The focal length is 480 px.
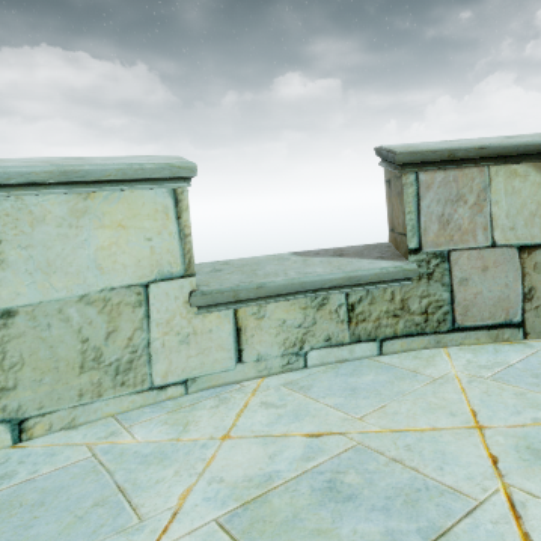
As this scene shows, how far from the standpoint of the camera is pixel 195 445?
2.54 meters

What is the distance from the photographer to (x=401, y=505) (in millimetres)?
1817

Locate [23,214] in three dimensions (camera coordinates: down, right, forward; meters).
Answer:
(-0.31, -1.27, 2.75)

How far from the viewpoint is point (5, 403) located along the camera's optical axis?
9.23 ft

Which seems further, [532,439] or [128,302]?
[128,302]

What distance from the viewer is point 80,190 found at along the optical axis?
2833 mm

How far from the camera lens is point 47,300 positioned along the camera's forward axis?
2.84 meters

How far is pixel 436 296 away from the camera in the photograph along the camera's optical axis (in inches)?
133

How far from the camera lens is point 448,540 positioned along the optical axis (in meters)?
1.61

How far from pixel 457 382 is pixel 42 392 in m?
2.29

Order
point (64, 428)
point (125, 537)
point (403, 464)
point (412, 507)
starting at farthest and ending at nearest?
point (64, 428)
point (403, 464)
point (125, 537)
point (412, 507)

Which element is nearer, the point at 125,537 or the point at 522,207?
the point at 125,537

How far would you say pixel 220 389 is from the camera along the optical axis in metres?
3.22

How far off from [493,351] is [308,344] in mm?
1277

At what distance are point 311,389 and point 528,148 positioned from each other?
2184 mm

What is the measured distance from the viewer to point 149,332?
3082mm

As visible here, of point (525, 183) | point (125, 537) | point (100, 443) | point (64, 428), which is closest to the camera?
point (125, 537)

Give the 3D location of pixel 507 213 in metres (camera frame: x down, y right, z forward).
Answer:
(-0.41, 1.70, 3.21)

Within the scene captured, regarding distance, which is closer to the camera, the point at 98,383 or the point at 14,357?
the point at 14,357

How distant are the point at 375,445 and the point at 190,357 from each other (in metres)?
1.38

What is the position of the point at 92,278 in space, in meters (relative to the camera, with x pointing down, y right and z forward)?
(0.02, -0.97, 2.92)

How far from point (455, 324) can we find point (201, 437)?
74.7 inches

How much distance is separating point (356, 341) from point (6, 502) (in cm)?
205
